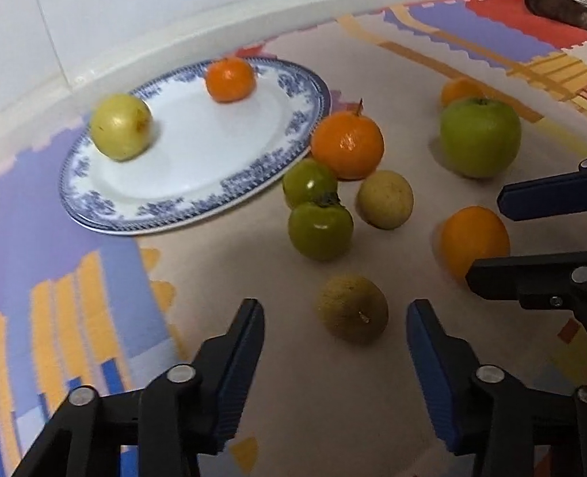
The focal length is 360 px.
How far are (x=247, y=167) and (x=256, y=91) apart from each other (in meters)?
0.107

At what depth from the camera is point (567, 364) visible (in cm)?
11.1

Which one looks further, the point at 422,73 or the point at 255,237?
the point at 422,73

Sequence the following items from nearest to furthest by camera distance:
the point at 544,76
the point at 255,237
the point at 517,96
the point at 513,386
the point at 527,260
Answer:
the point at 513,386 < the point at 527,260 < the point at 255,237 < the point at 517,96 < the point at 544,76

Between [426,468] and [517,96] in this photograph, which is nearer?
[426,468]

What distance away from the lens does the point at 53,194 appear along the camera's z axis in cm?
23.9

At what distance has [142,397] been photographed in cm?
6.9

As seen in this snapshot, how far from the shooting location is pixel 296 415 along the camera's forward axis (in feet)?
0.406

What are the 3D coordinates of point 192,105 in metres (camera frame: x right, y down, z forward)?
(-0.089, -0.112, 0.281)

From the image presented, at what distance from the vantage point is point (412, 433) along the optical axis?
0.111 meters

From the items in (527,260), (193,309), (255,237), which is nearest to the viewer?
(527,260)

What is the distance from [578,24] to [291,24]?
1.574 ft

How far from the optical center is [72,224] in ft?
0.695

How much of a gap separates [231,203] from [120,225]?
2.64 inches

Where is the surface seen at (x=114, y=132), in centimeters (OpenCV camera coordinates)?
(-12.6, -7.0, 21.6)

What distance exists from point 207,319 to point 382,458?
9.5 centimetres

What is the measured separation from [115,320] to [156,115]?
193mm

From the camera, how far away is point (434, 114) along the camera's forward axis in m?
0.235

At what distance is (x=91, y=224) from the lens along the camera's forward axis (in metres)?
0.189

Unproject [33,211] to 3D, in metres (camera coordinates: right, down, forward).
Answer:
(-0.213, -0.018, 0.230)

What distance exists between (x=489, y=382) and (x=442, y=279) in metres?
0.089

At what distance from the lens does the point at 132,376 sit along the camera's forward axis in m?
0.141

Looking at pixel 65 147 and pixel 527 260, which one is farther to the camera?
pixel 65 147
